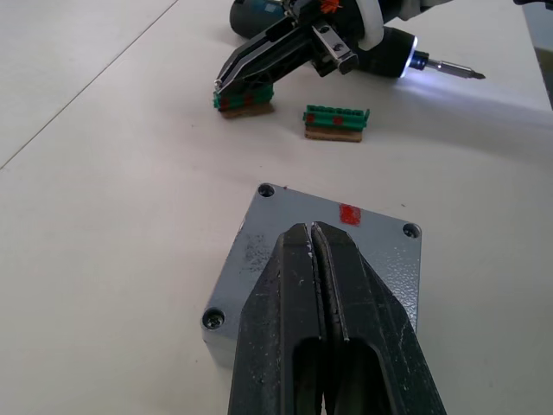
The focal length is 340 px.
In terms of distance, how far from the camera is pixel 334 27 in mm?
208

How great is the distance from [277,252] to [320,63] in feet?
0.608

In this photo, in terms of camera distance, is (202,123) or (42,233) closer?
(42,233)

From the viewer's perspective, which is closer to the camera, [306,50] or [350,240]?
[350,240]

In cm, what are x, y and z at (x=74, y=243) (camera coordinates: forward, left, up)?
(17.9, 10.7, -1.9)

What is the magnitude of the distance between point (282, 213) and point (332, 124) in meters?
0.116

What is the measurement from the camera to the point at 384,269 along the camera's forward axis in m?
0.132

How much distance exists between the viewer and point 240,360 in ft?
0.184

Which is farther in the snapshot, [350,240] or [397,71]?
[397,71]

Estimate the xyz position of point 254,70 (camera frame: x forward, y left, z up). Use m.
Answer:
(0.223, 0.014, 0.090)

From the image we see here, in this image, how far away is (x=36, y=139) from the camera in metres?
0.228

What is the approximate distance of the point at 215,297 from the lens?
11.8 centimetres

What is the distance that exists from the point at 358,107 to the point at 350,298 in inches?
9.09

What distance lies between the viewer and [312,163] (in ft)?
0.753

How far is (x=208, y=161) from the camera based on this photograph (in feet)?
0.728

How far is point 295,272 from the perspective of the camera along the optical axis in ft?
0.224

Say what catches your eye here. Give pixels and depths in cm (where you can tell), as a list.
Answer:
- lid (275, 221): 14.0 cm
- electric screwdriver (384, 54)
